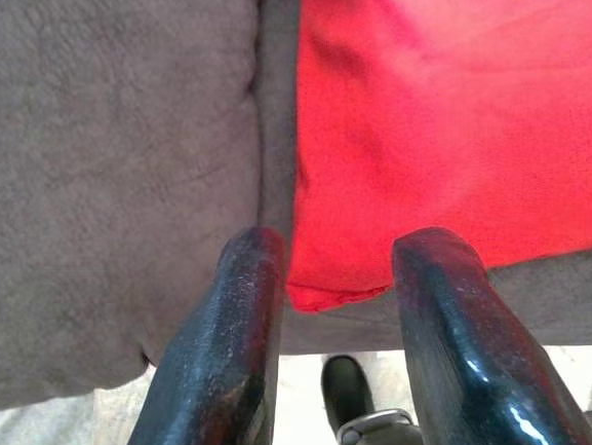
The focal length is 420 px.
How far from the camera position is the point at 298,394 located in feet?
2.08

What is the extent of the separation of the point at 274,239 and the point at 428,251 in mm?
33

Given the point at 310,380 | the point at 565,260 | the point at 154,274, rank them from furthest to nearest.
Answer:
the point at 310,380, the point at 565,260, the point at 154,274

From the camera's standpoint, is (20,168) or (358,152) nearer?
(20,168)

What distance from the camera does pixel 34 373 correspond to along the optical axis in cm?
14.4

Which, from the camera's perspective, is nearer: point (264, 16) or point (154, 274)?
point (154, 274)

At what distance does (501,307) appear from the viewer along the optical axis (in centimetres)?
6.5

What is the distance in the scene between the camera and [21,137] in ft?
0.45

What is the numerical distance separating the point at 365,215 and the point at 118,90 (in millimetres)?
111

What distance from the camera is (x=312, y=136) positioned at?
20.2 centimetres

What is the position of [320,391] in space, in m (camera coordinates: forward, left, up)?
(0.633, -0.037, -0.255)

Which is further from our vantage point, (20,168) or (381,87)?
(381,87)

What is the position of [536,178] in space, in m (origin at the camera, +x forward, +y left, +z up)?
(0.173, -0.102, 0.019)

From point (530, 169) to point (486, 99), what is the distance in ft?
0.12

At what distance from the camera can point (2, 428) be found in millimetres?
646

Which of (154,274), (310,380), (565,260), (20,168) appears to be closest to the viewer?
(20,168)

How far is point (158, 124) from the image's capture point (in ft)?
0.54

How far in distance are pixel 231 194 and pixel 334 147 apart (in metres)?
0.05

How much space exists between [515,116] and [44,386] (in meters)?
0.21

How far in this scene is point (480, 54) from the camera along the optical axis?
171 mm

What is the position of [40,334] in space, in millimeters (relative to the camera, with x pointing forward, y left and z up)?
(141, 85, -37)

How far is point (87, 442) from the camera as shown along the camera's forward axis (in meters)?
0.63

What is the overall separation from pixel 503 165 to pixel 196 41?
142mm
